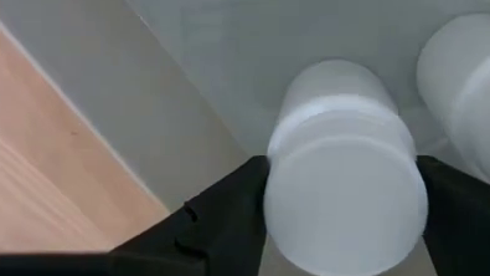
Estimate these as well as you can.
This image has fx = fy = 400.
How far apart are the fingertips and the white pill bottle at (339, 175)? The fingertips are 29mm from the white pill bottle at (339, 175).
